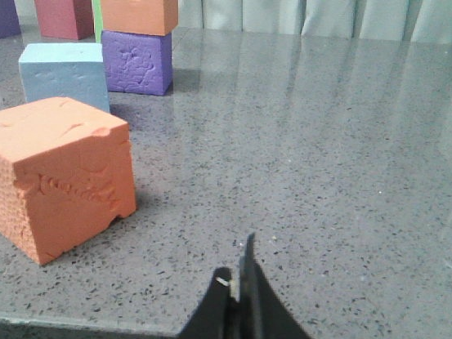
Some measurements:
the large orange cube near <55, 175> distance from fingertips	5 in
